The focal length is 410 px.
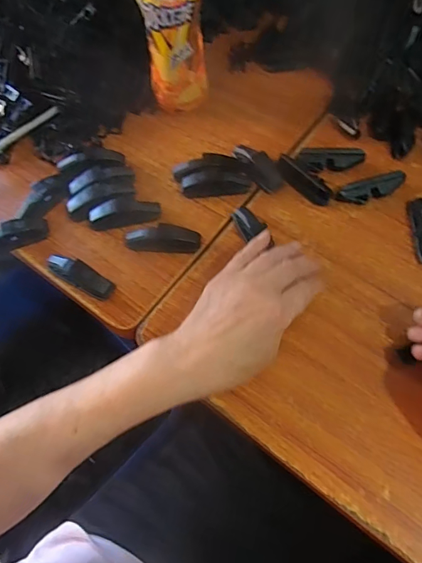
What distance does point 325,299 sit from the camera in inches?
15.13

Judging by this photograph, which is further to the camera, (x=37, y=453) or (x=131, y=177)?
(x=131, y=177)

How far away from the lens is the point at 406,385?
1.143 feet

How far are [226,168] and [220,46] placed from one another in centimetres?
23.6

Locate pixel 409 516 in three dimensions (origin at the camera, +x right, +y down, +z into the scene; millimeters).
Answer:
(149, 177, 312)

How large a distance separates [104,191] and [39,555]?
0.361 meters

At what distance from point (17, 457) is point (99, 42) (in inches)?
18.44

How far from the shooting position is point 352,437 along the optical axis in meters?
0.334

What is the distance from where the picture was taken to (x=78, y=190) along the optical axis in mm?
438

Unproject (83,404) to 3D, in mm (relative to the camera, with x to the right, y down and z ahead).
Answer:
(-95, 92, 308)

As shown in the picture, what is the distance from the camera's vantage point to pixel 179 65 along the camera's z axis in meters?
0.449

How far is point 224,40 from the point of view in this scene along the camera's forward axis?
56.6 centimetres

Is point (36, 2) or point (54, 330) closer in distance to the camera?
point (36, 2)

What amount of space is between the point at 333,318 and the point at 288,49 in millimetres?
390

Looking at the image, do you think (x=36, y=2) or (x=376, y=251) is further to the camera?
(x=36, y=2)

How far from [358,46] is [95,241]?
40.7 centimetres

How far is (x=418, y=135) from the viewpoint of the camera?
463 mm

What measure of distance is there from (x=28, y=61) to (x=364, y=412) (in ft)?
1.736

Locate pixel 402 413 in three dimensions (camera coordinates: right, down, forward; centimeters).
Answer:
(15.7, 10.8, 34.0)

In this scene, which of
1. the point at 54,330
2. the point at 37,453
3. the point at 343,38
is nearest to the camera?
the point at 37,453

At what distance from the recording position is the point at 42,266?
41.5cm

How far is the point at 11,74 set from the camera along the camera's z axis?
1.607 ft

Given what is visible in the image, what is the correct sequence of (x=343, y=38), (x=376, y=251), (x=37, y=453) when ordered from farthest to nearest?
(x=343, y=38), (x=376, y=251), (x=37, y=453)
